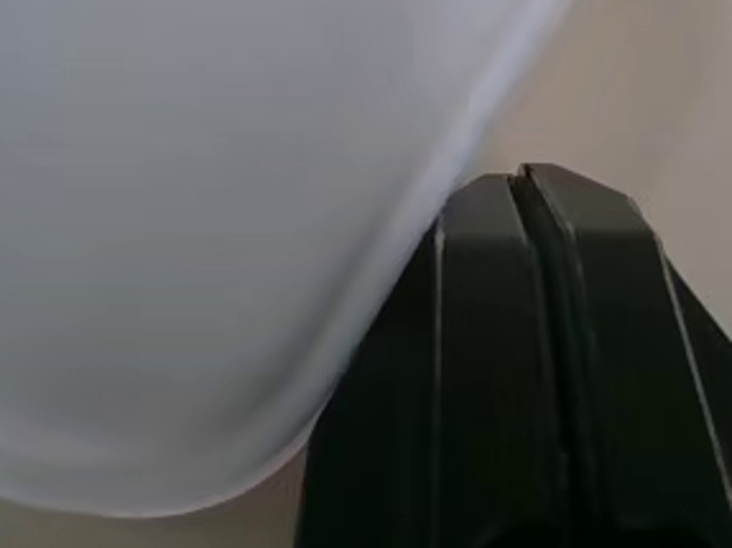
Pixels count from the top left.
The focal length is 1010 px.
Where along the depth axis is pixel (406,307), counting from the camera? 6.9 centimeters
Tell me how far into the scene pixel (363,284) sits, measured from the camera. 8.0 centimeters
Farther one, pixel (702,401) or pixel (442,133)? pixel (442,133)
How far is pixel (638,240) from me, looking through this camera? 7.1 centimeters
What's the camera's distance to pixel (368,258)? 8.1 centimeters
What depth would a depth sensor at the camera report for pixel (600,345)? 6.4 centimeters
